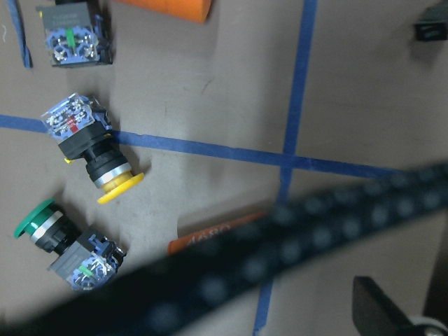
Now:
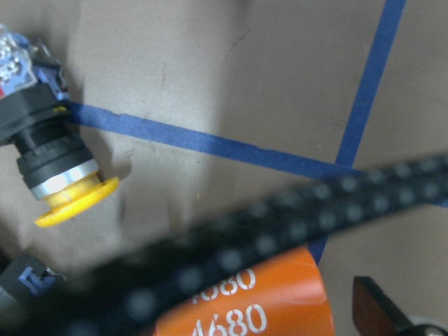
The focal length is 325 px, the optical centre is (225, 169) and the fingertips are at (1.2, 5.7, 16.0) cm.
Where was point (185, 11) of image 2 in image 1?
[174, 70]
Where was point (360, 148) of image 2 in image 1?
[298, 141]
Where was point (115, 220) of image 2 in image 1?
[144, 201]
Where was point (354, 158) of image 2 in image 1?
[295, 149]
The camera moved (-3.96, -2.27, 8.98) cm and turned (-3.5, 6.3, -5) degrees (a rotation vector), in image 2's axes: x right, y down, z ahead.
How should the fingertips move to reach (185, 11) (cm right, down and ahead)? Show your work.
Match in image 1: (174, 70)
Lens distortion: small
Corrected for the turn = (174, 70) rotated by (3.5, -6.3, 5) degrees = (145, 39)
Disparity in x = 145 - 185 = -40 px
Pixels from centre = 145 - 225 = -80 px
Depth = (focal length × move right - pixels from centre × move ahead) / disparity = (325 × (-3.96) - (-80) × 8.98) / (-40) = (-1287 - (-718.4)) / (-40) = -568.6 / (-40) = 14.2 cm
Right of the camera = (x - centre x) × depth / focal length = (185 - 225) × 14.2 / 325 = -1.7 cm
Down from the camera = (y - centre y) × depth / focal length = (11 - 169) × 14.2 / 325 = -6.9 cm
From the fingertips = (right, down, depth) - fingertips = (-1.7, -6.9, 14.2) - (1.2, 5.7, 16.0) = (-2.9, -12.6, -1.8) cm
Between the fingers? no
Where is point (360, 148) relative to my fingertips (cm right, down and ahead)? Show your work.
Match in image 1: (298, 141)
Lens distortion: small
Corrected for the turn = (298, 141) rotated by (3.5, -6.3, 5) degrees = (265, 126)
Disparity in x = 265 - 360 = -95 px
Pixels from centre = 265 - 225 = 40 px
Depth = (focal length × move right - pixels from centre × move ahead) / disparity = (325 × (-3.96) - 40 × 8.98) / (-95) = (-1287 - 359.2) / (-95) = -1646.2 / (-95) = 17.3 cm
Right of the camera = (x - centre x) × depth / focal length = (360 - 225) × 17.3 / 325 = 7.2 cm
Down from the camera = (y - centre y) × depth / focal length = (148 - 169) × 17.3 / 325 = -1.1 cm
From the fingertips = (right, down, depth) - fingertips = (7.2, -1.1, 17.3) - (1.2, 5.7, 16.0) = (6.0, -6.8, 1.3) cm
Between the fingers? no
